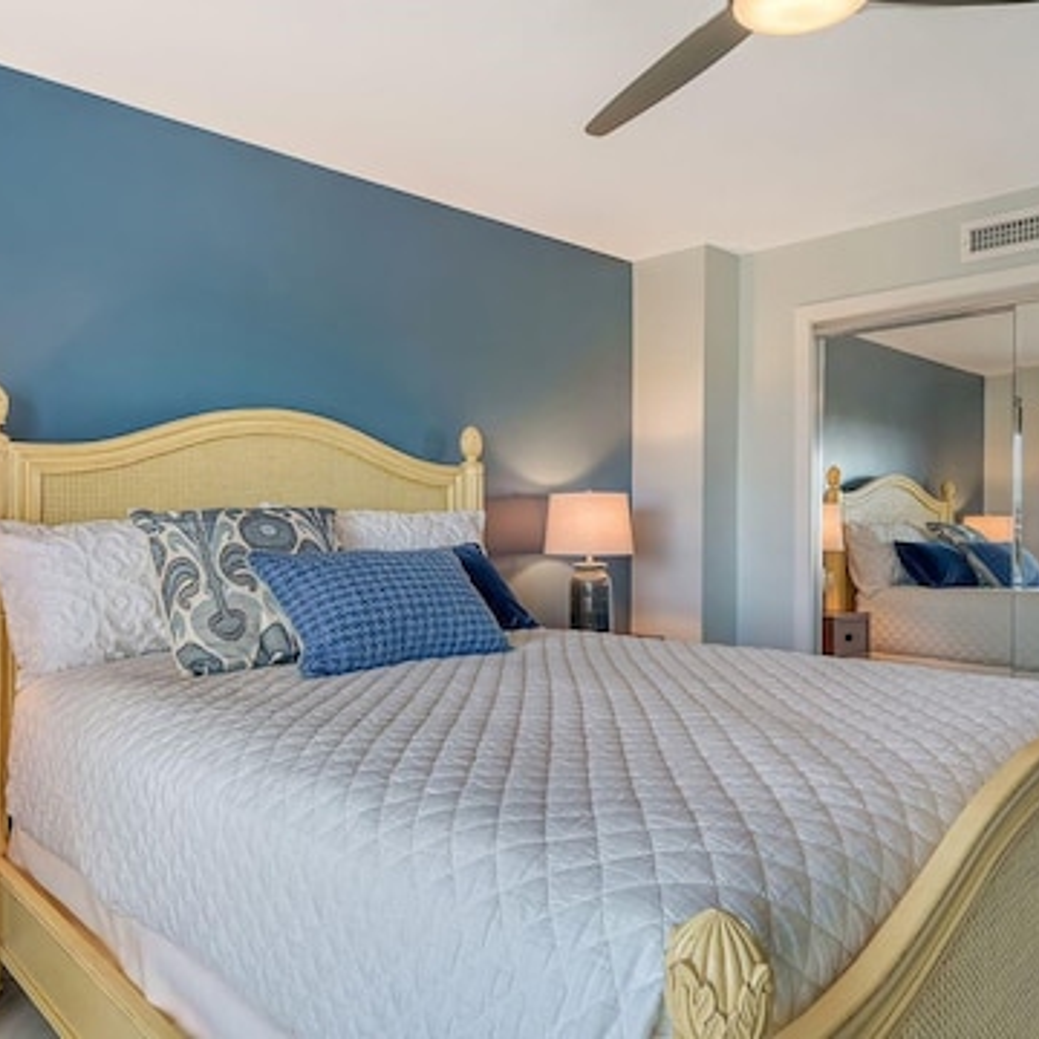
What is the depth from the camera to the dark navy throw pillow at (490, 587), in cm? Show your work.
Edges: (459, 544), (523, 630)
True size across the view: about 32.7 cm
Size in the image = sqrt((523 - 459)^2 + (630 - 544)^2) = 107 px
Focal length: about 920 px
Distance = focal length * true size / size in the image = 920 * 32.7 / 107 = 281.2 cm
